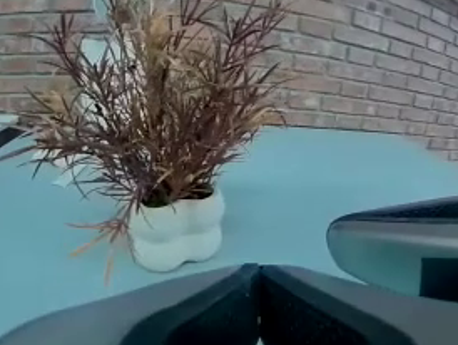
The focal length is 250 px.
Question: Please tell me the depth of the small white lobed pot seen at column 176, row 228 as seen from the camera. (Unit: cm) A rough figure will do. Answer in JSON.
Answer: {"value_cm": 21}

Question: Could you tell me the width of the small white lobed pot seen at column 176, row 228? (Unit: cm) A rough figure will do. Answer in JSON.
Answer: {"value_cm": 9}

